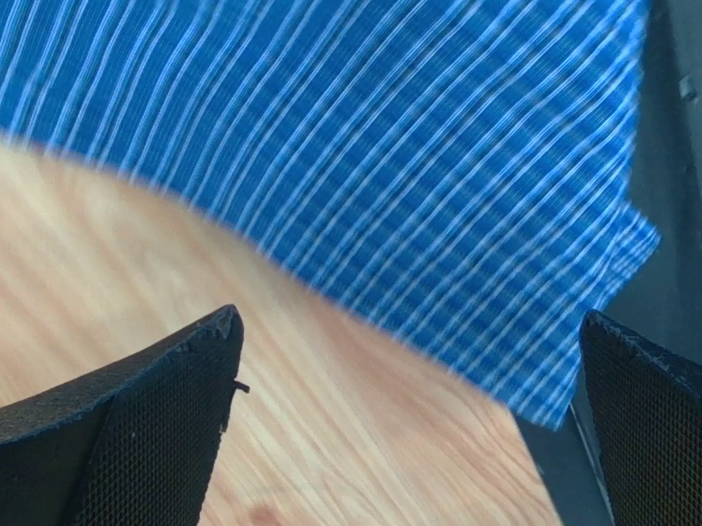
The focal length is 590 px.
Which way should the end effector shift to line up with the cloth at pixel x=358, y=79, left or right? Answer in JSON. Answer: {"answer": "left"}
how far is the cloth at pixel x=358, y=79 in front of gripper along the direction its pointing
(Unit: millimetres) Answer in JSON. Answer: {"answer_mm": 54}
